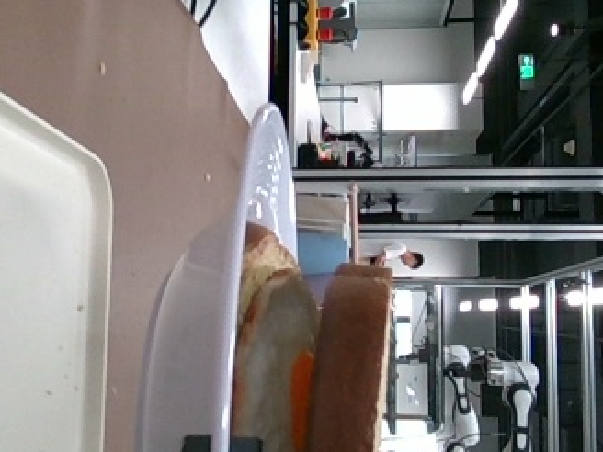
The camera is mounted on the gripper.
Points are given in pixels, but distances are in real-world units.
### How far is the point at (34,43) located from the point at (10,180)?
around 8.6 cm

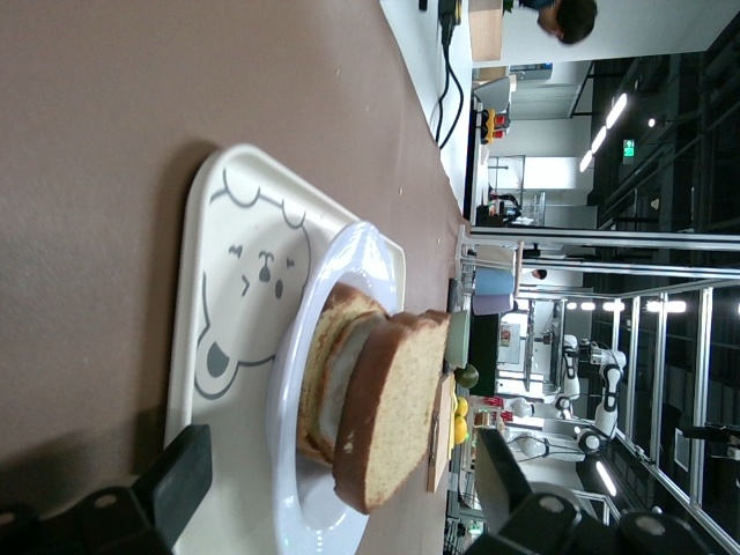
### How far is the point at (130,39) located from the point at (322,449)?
around 20.3 cm

